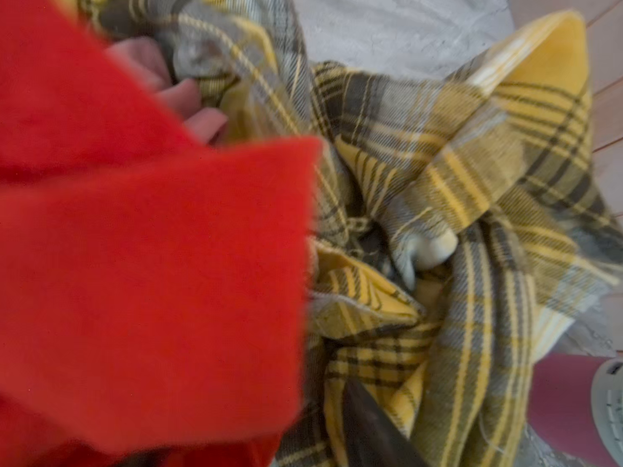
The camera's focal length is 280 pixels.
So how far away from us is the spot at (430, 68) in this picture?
304 millimeters
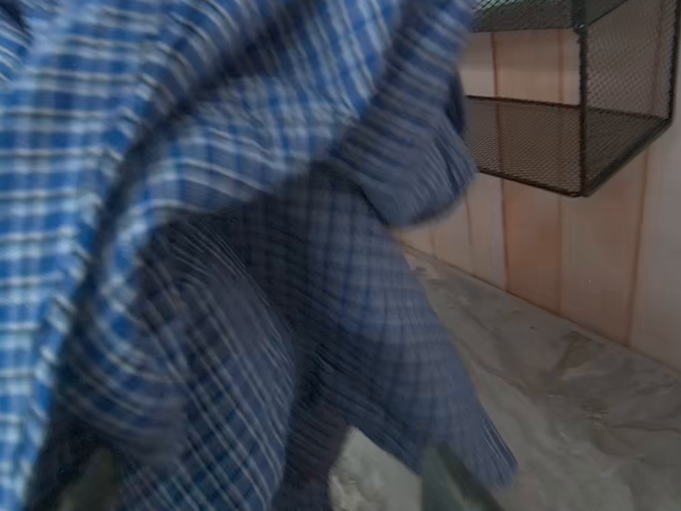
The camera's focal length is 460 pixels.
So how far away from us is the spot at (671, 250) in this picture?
470 millimeters
